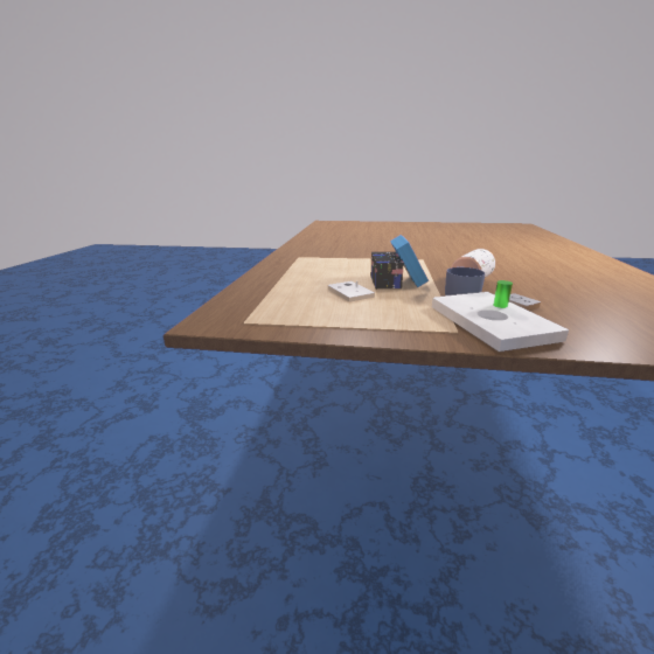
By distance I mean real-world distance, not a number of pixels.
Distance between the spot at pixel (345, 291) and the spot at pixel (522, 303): 365 mm
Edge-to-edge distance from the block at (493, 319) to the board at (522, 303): 27 mm
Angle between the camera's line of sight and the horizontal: 24 deg
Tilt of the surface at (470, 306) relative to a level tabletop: 0 deg
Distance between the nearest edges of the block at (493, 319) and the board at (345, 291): 127 mm
